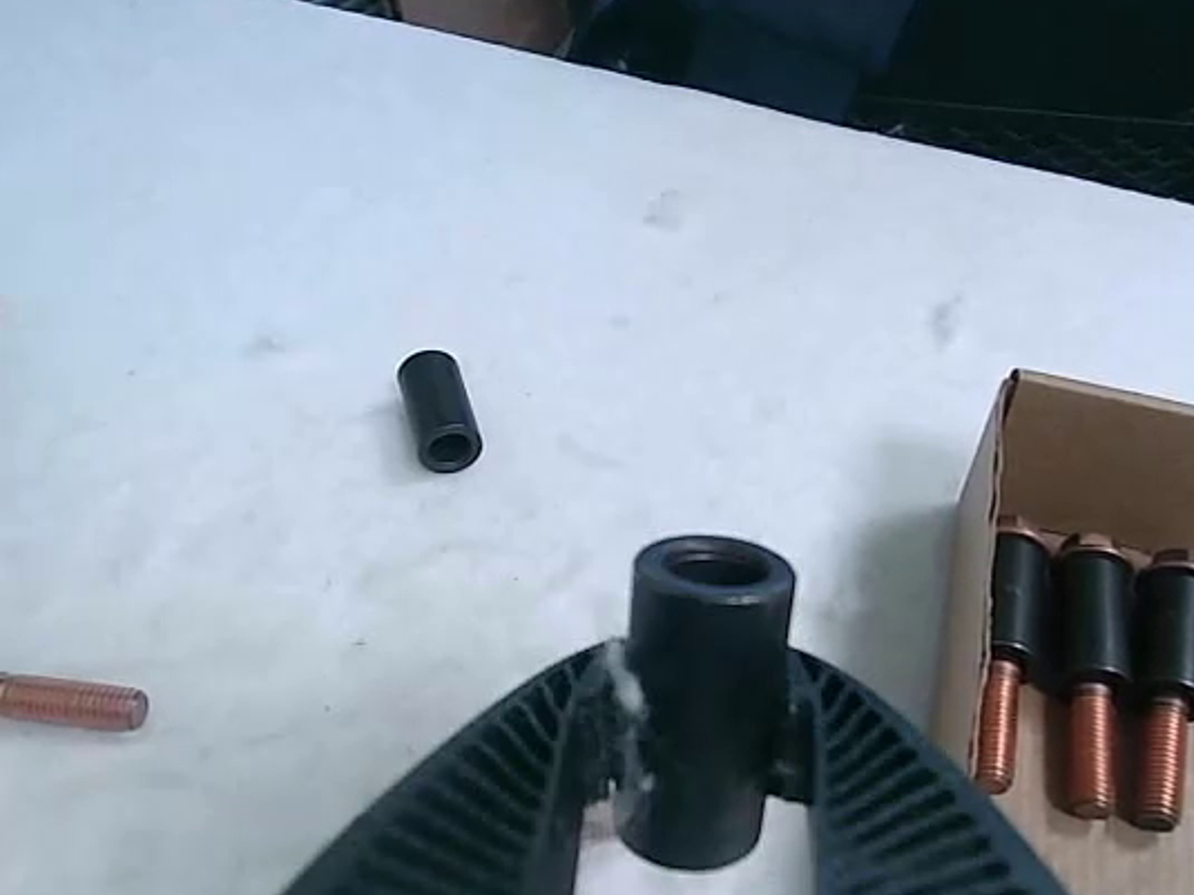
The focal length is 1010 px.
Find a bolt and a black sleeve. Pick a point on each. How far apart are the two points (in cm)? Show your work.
Bolt: pixel (68, 701), depth ≈ 21.5 cm
Black sleeve: pixel (710, 688), depth ≈ 12.3 cm
Difference in the image plane ≈ 14.0 cm
Depth difference = 21.5 − 12.3 = 9.2 cm
Straight-line distance = √(difference in the image plane² + depth difference²) = √(14.0² + 9.2²) = 16.8 cm
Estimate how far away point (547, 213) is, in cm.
36.7
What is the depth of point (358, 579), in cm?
25.5
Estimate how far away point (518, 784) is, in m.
0.106
